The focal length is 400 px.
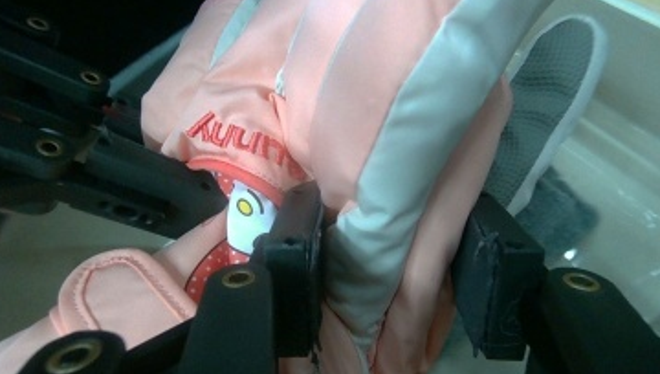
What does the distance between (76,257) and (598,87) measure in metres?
0.255

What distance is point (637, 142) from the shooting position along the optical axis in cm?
16.8

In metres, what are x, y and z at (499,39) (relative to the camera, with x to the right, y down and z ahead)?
(0.026, -0.023, 0.060)

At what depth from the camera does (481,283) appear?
7.4 centimetres

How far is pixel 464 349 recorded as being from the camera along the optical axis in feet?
0.515

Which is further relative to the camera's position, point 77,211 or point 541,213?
point 77,211

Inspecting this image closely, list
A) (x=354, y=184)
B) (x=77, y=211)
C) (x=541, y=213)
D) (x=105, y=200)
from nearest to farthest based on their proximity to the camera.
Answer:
(x=354, y=184)
(x=105, y=200)
(x=541, y=213)
(x=77, y=211)

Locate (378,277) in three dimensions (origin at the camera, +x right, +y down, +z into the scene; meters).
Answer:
(0.010, 0.018, 0.079)

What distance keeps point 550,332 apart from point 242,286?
49 millimetres

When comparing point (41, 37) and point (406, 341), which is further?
point (41, 37)

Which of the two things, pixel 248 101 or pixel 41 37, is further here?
pixel 41 37

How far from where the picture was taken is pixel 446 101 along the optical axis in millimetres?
64

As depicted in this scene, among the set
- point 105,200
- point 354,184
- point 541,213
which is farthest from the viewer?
point 541,213

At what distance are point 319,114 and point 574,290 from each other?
54 millimetres

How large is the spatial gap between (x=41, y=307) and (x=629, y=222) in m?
0.246

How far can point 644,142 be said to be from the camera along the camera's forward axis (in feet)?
0.546

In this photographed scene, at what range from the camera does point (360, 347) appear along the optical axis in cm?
8.5

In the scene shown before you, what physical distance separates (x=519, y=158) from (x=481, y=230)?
4.7 cm

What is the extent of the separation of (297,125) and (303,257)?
29 mm

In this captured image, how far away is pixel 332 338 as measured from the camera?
0.082 meters

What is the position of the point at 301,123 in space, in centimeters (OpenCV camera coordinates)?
(-0.6, -1.3, 8.2)

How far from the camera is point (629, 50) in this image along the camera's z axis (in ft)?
0.502

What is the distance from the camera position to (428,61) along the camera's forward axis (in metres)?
0.061
